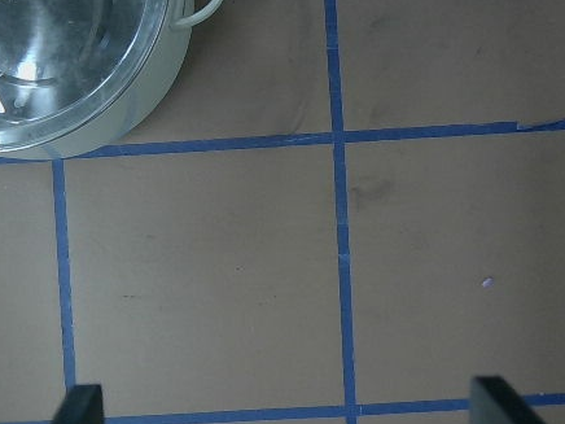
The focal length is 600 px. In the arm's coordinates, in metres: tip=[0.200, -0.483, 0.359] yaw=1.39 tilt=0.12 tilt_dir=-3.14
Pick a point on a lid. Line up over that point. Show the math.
Lid: pixel (5, 74)
Going straight down, the gripper lands at: (262, 248)
Offset right in the picture ≈ -0.194 m
Offset up in the picture ≈ 0.141 m
Picture right, in the arm's axes = (cos(yaw), sin(yaw)) = (cos(1.39), sin(1.39)) = (0.180, 0.984)
Picture up, in the arm's axes = (-sin(yaw), cos(yaw)) = (-0.984, 0.180)
Move = offset right × picture right + offset up × picture up = -0.194 × (0.180, 0.984) + 0.141 × (-0.984, 0.180) = (-0.174, -0.166) m
New position = tip + move = (0.200, -0.483) + (-0.174, -0.166) = (0.026, -0.649) m
Length of the move = √((-0.174)² + (-0.166)²) = 0.240 m
Lined up to begin with (within 0.02 m)? 0.240 ≥ 0.02, so no
